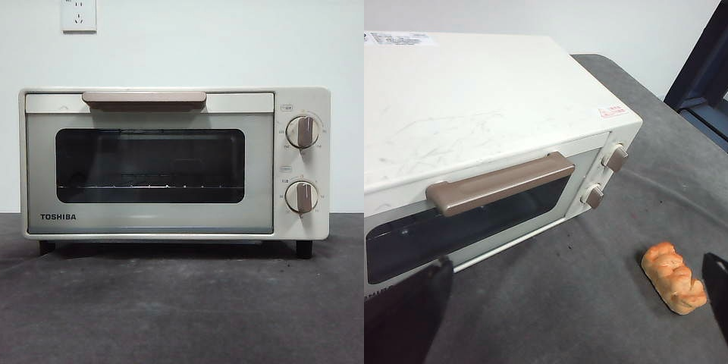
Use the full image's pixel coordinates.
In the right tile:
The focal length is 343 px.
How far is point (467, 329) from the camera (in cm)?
38.1
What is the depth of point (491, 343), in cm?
37.9
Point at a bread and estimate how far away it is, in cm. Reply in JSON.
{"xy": [673, 277], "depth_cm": 48.8}
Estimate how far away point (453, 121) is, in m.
0.298
